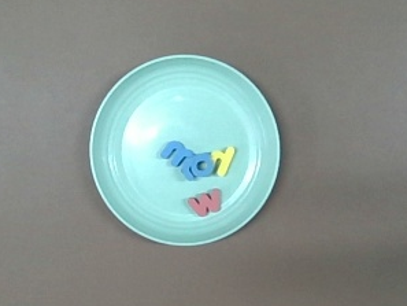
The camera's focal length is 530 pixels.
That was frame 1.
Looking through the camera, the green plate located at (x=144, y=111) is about 58 centimetres away.
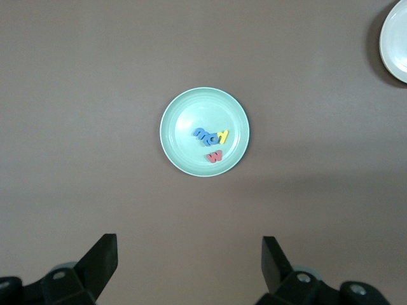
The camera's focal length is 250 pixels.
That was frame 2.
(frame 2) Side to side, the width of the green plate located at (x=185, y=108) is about 20 centimetres.
